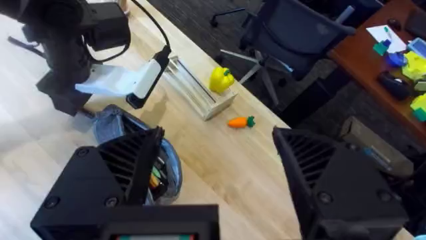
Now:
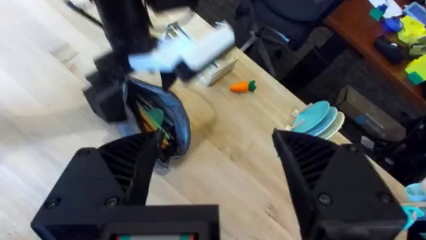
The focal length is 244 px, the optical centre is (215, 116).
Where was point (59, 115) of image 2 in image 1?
[48, 148]
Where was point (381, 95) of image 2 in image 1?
[387, 127]
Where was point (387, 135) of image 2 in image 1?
[393, 169]
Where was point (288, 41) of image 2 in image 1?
[292, 70]
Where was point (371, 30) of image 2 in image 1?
[375, 65]
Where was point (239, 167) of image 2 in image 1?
[233, 209]
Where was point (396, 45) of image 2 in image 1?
[400, 80]
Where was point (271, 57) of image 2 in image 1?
[275, 84]
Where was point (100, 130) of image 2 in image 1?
hidden
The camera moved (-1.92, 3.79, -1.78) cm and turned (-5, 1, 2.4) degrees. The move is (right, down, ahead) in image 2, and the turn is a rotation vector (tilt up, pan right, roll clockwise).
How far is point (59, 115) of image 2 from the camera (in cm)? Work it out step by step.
In image 1: (48, 148)
Lens distortion: small
Without the rotation = (48, 148) rotated by (5, -1, -2.4) degrees = (44, 134)
Disparity in y = 134 - 115 = 19 px
Pixels from centre = 134 - 116 = 18 px
Depth = (focal length · move down - pixels from centre · move ahead) / disparity = (244 · 3.79 - 18 · (-1.78)) / 19 = (924.76 - (-32.04)) / 19 = 956.8 / 19 = 50.4 cm
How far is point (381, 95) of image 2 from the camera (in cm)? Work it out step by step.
In image 1: (387, 127)
Lens distortion: small
Without the rotation = (387, 127) rotated by (5, -1, -2.4) degrees = (381, 99)
Disparity in y = 99 - 95 = 4 px, too small to triangulate
Estimated depth ≈ 242.7 cm
